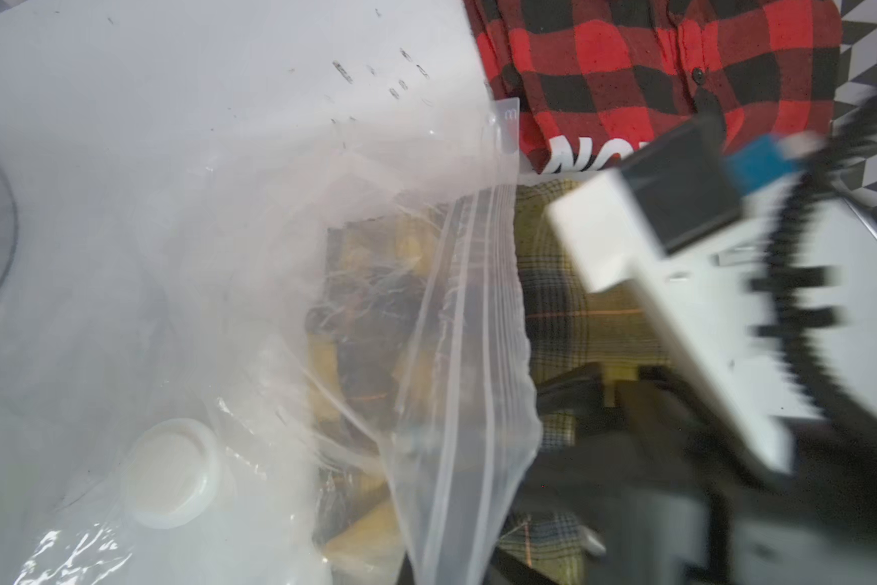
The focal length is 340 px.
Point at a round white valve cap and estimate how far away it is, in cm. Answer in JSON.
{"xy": [168, 473], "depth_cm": 19.7}
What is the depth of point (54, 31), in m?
0.24
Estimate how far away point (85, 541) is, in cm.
19.6
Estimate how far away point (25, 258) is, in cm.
20.9
